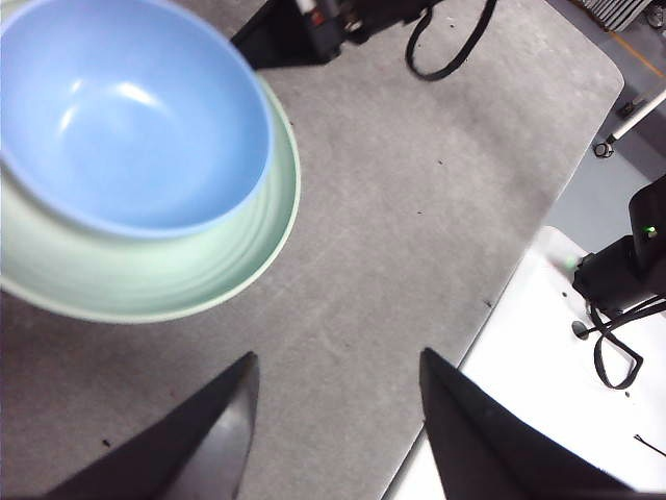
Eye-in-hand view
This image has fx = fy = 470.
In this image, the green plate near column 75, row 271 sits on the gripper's left.
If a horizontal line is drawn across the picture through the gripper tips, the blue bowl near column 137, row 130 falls above it.
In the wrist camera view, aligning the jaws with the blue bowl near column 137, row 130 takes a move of 12 cm left and 4 cm up.
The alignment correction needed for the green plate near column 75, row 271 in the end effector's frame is 14 cm left and 3 cm down.
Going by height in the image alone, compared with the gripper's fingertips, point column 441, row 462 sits lower.
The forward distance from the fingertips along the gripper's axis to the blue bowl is 18 cm.
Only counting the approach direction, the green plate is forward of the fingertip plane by 12 cm.
